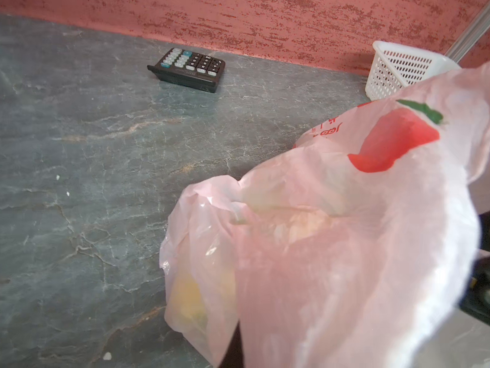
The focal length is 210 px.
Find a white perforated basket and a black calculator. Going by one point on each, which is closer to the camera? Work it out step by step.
White perforated basket: pixel (404, 65), depth ≈ 56.5 cm
Black calculator: pixel (186, 68), depth ≈ 41.5 cm
Comparison: 41.5 < 56.5
Closer to the camera: black calculator
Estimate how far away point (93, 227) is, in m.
0.249
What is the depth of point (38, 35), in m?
0.404
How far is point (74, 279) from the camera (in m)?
0.218
